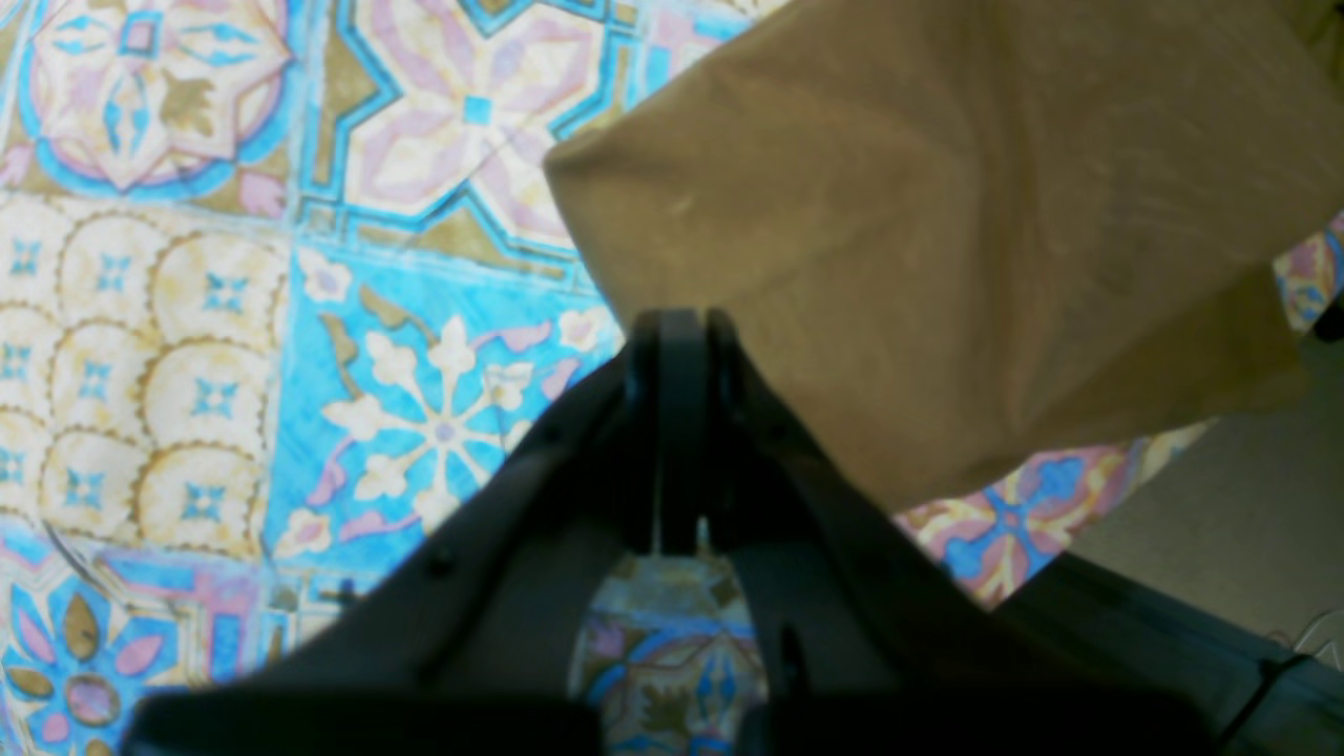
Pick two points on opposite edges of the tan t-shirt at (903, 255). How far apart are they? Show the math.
Real size ≈ 22.1 cm
Opposite edges: (583, 255), (1278, 255)
Size in pixels = 1278 − 583 = 695 px
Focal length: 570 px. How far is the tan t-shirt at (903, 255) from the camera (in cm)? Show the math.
Depth = focal length × real size / size in pixels = 570 × 22.1 / 695 = 18.1 cm
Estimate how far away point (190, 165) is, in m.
0.149
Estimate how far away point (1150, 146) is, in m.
0.173
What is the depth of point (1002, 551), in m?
0.185
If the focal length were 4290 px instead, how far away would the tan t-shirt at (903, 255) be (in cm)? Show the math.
Depth = focal length × real size / size in pixels = 4290 × 22.1 / 695 = 136.4 cm
